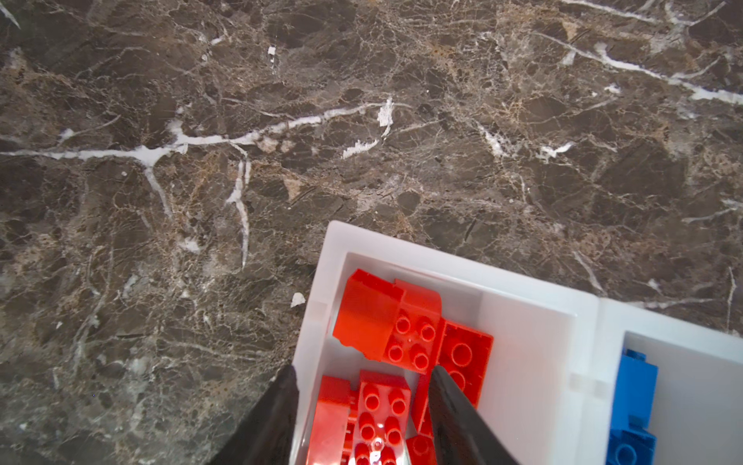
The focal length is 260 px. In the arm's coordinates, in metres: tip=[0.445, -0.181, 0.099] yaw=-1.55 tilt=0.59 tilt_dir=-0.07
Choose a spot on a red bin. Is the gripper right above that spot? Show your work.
Red bin: pixel (317, 306)
Spot straight below the gripper: (353, 336)
Error right in the picture ≈ -0.017 m
Error up in the picture ≈ 0.023 m
Picture right, in the arm's axes = (cos(yaw), sin(yaw)) = (cos(-1.55), sin(-1.55)) = (0.021, -1.000)
Picture up, in the arm's axes = (-sin(yaw), cos(yaw)) = (1.000, 0.021)
Move = error right * picture right + error up * picture up = -0.017 * (0.021, -1.000) + 0.023 * (1.000, 0.021) = (0.023, 0.017) m
Target = tip + move = (0.445, -0.181) + (0.023, 0.017) = (0.468, -0.164) m
Length of the move = sqrt(0.023^2 + 0.017^2) = 0.029 m
Lined up (within 0.02 m)? 0.029 >= 0.02, so no
